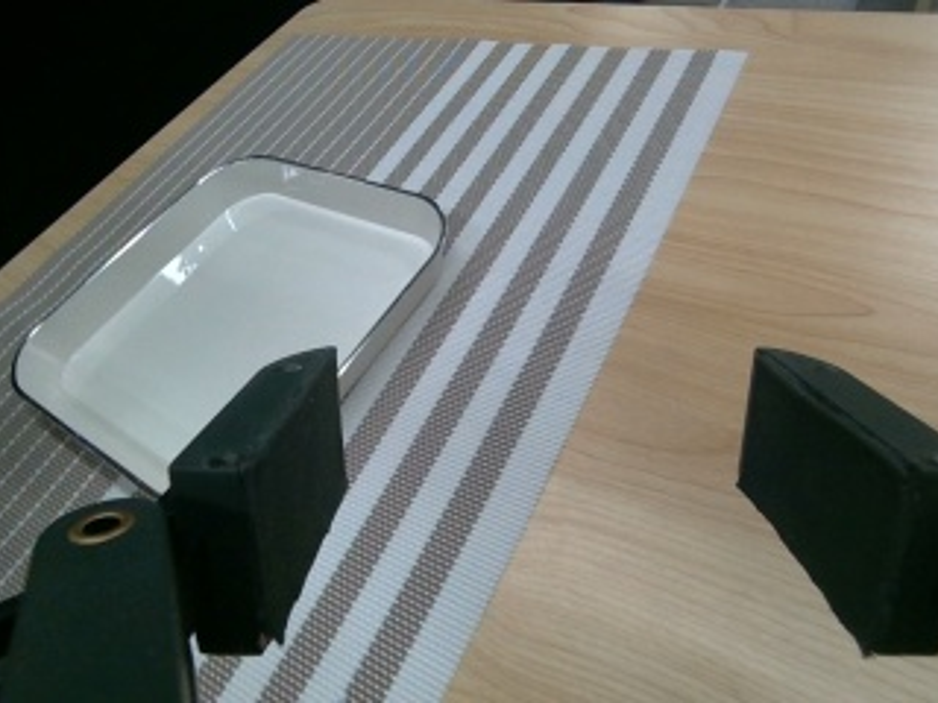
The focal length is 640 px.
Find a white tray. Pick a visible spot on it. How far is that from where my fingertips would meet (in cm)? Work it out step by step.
Where the fingertips would meet: at (541, 400), depth ≈ 11.2 cm
White tray: at (282, 265), depth ≈ 28.9 cm
Ahead = object depth - fingertip depth = 28.9 - 11.2 = 17.7 cm
Right of the fingertips ≈ -10.3 cm
Down from the fingertips ≈ -4.8 cm
Distance = √(ahead² + right² + down²) = √(17.7² + (-10.3)² + (-4.8)²) = 21.0 cm
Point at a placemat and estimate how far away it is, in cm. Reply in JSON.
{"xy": [546, 136], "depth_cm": 29.9}
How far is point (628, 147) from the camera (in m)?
0.280
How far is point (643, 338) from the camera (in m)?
0.219
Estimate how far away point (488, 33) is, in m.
0.369
